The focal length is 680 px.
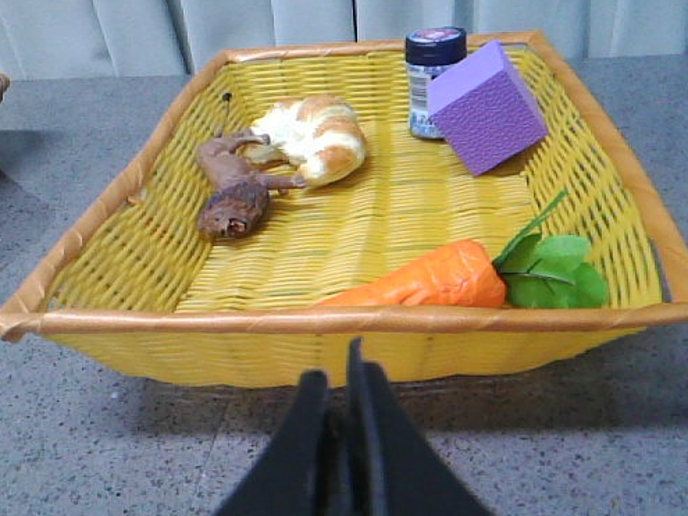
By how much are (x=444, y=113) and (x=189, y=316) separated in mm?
261

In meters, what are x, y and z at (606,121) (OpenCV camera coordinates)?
(0.154, -0.080, 0.405)

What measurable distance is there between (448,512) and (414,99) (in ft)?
1.611

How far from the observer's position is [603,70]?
677mm

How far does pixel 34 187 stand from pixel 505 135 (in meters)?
0.379

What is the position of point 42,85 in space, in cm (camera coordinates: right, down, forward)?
(-34.4, -19.7, 77.4)

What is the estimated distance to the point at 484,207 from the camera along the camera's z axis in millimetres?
461

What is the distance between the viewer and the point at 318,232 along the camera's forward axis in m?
0.452

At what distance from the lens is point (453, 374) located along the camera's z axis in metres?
0.349

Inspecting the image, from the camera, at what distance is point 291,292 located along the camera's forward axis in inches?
15.64

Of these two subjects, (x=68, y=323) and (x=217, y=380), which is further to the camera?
(x=217, y=380)

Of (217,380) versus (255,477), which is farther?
(217,380)

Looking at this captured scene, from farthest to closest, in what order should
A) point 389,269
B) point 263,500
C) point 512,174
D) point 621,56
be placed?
1. point 621,56
2. point 512,174
3. point 389,269
4. point 263,500

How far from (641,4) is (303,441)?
708mm

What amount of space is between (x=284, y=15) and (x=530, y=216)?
39.3cm

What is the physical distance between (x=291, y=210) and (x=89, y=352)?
0.208 meters

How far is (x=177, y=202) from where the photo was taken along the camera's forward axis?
442mm

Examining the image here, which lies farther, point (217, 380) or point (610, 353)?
point (610, 353)

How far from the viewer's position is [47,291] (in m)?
0.308

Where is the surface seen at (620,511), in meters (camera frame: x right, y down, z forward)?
(0.110, 0.101, 0.282)

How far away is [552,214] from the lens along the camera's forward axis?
416 mm

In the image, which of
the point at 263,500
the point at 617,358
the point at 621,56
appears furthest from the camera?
the point at 621,56

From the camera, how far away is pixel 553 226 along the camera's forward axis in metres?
0.408
